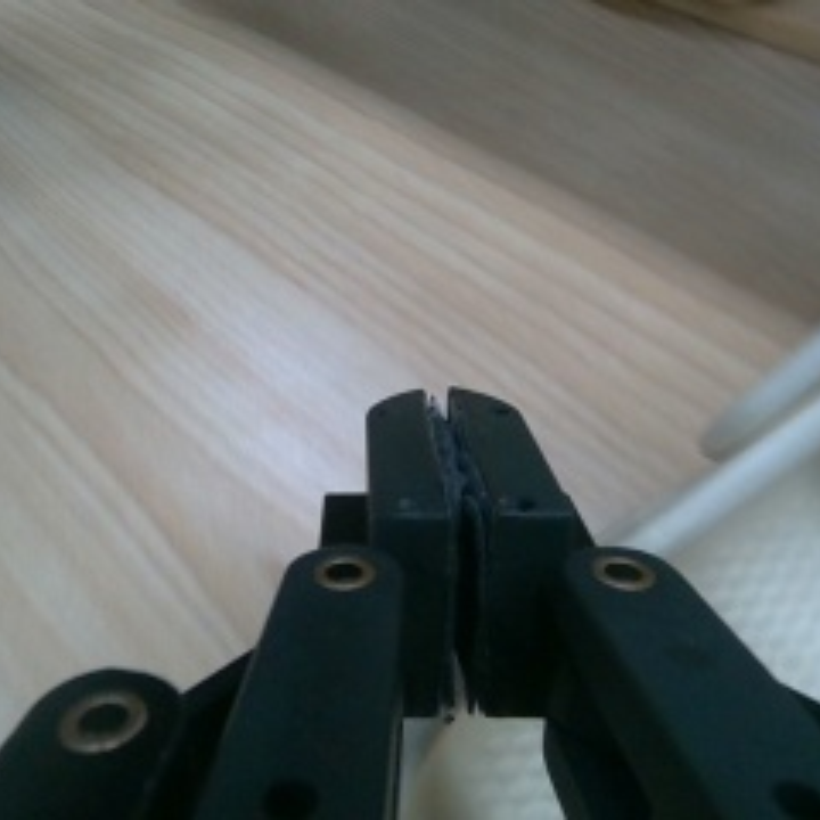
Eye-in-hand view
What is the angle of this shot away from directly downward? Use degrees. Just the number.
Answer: 32
